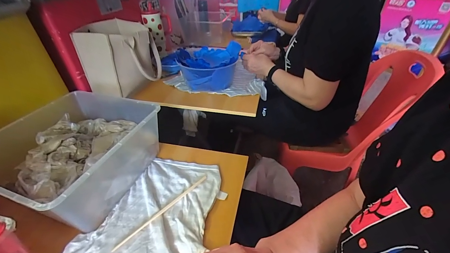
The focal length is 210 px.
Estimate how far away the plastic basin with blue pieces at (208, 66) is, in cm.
77.7
